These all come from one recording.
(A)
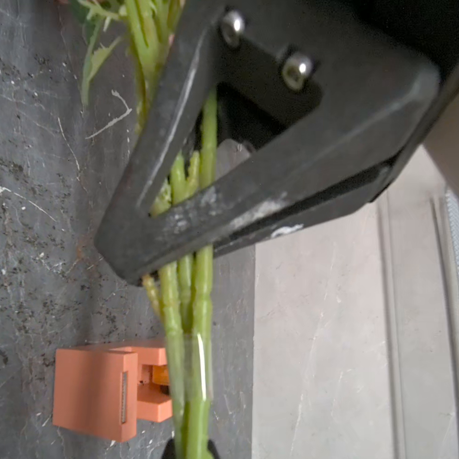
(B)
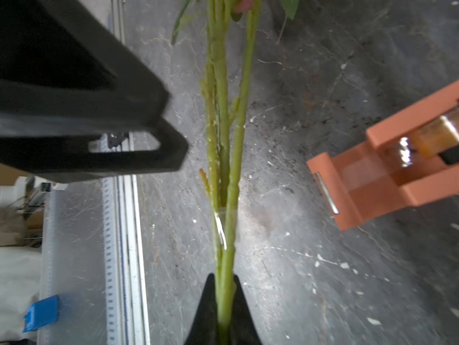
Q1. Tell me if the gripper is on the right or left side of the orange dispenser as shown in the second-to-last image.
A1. right

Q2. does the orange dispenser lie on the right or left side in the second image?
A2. right

